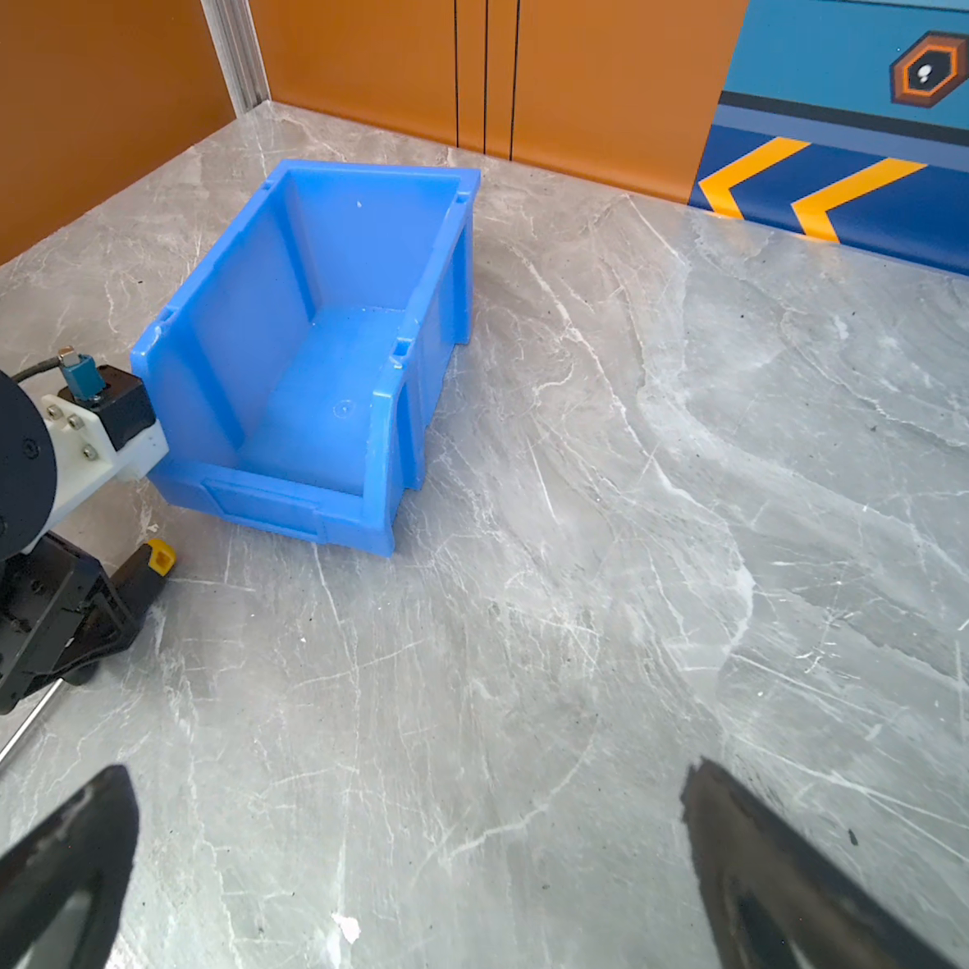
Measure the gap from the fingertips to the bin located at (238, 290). Approximately 34.2 centimetres
